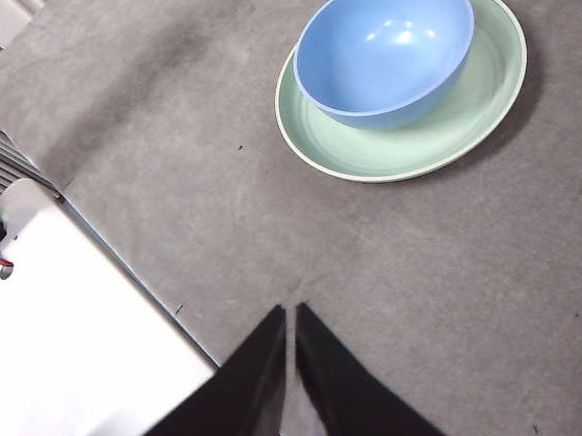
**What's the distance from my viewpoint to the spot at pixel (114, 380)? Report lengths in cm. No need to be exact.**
Roughly 38 cm from the viewpoint.

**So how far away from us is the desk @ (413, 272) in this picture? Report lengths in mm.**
Roughly 327 mm from the viewpoint.

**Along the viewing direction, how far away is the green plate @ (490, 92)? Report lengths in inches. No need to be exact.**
I'd estimate 14 in.

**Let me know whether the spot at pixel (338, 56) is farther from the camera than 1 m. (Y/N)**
N

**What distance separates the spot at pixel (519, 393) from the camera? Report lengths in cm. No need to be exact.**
Its depth is about 28 cm.

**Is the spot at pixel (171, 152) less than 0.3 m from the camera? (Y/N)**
N

